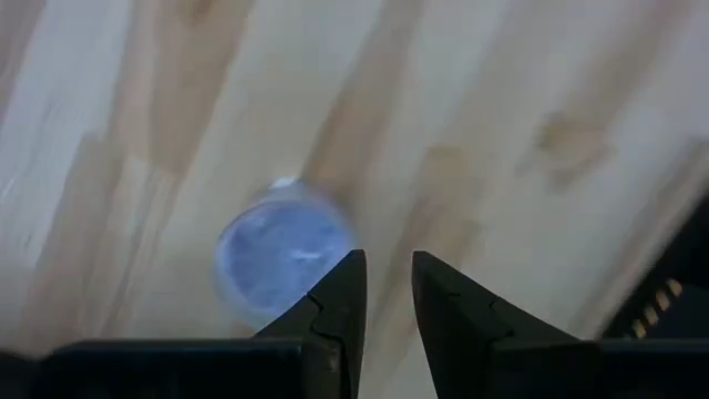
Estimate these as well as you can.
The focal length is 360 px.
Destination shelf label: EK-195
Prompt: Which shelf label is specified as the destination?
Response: The specified destination shelf label is EK-195.

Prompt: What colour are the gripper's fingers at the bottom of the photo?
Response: Black

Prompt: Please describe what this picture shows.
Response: The picture shows a black two-fingered gripper above a pale wooden surface, with a small round bluish-purple object near its left finger and a dark object at the right edge.

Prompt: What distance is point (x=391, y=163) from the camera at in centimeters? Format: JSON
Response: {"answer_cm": 17.2}

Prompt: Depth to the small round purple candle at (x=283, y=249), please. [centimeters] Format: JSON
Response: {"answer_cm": 17.3}

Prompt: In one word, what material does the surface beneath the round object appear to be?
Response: Wood

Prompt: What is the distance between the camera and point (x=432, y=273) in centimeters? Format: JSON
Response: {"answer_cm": 8.8}

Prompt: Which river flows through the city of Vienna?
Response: The Danube flows through Vienna.

